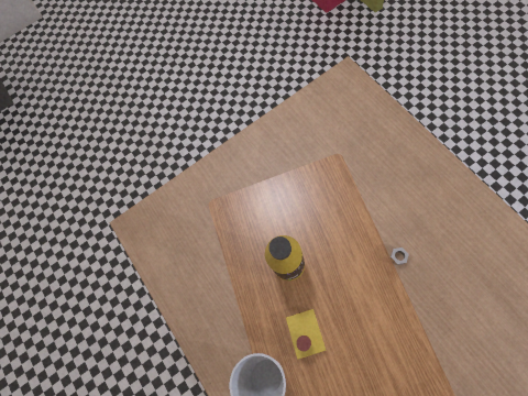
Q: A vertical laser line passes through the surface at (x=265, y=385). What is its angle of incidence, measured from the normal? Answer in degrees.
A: roughly 0 degrees
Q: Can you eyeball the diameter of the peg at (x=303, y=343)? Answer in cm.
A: roughly 2 cm
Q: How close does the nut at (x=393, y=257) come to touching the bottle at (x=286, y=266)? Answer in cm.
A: roughly 14 cm
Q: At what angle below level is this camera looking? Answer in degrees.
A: roughly 69 degrees
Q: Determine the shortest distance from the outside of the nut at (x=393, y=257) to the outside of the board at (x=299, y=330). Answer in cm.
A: roughly 15 cm
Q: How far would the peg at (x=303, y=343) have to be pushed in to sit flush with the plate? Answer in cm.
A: roughly 3 cm
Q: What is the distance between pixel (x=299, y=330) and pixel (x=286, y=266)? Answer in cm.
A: roughly 13 cm
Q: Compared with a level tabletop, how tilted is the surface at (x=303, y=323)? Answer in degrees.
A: roughly 0 degrees
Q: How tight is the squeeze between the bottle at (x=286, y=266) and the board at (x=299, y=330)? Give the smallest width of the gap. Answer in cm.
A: roughly 5 cm
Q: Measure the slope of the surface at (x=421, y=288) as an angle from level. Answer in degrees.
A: roughly 0 degrees
